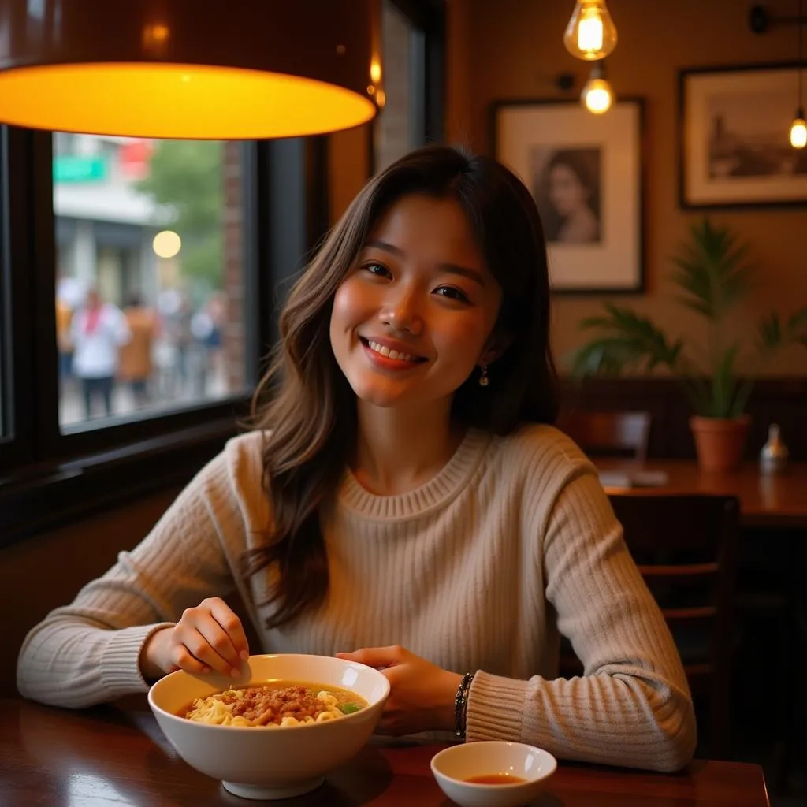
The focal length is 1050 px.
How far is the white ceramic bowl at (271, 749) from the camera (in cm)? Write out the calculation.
Endpoints: (147, 696), (388, 696)
Real span ~ 23.0 cm
Span in pixels = 388 - 147 = 241 px
Distance from the camera = focal length * real span / span in pixels = 1050 * 23.0 / 241 = 100.2 cm
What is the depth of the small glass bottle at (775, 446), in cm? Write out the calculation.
Endpoints: (776, 424), (768, 475)
Real span ~ 17.8 cm
Span in pixels = sqrt((776 - 768)**2 + (475 - 424)**2) = 52 px
Distance from the camera = focal length * real span / span in pixels = 1050 * 17.8 / 52 = 359.4 cm
